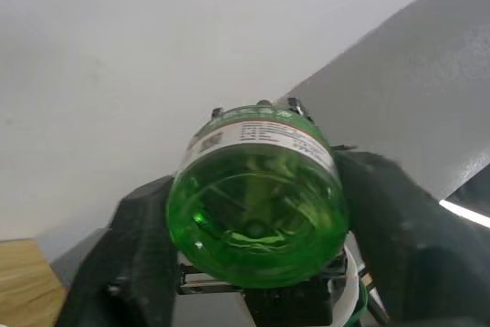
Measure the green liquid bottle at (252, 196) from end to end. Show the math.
True span: about 5.2 cm
Opposite edges: (239, 108), (267, 287)
Span in the image = sqrt((267 - 239)^2 + (287 - 108)^2) = 181 px
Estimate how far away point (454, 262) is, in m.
0.065
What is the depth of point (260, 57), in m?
0.567
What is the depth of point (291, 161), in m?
0.088
